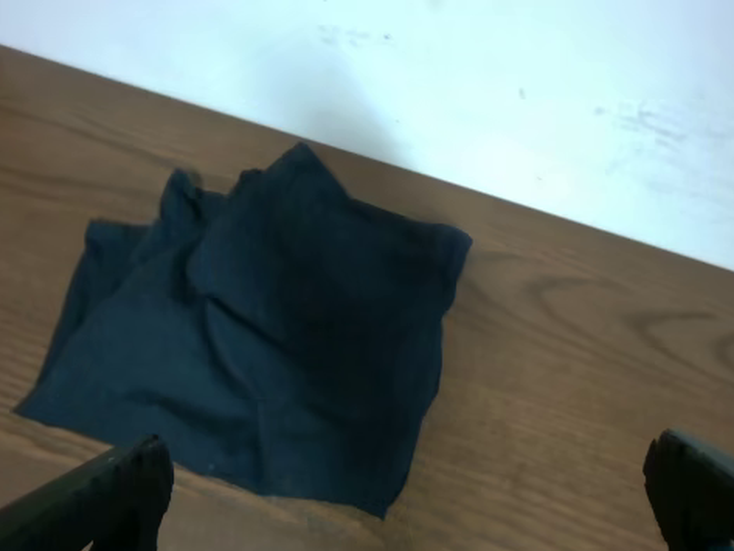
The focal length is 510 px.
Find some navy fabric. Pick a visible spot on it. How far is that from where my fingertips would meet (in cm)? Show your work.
Where the fingertips would meet: at (405, 459), depth ≈ 9.5 cm
Navy fabric: at (245, 342), depth ≈ 37.9 cm
Ahead = object depth - fingertip depth = 37.9 - 9.5 = 28.4 cm
Right of the fingertips ≈ -12.3 cm
Down from the fingertips ≈ 1.3 cm
Straight-line distance = √(ahead² + right² + down²) = √(28.4² + (-12.3)² + 1.3²) = 31.0 cm
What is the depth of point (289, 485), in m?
0.36
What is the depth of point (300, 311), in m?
0.40
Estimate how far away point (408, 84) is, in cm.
45.0
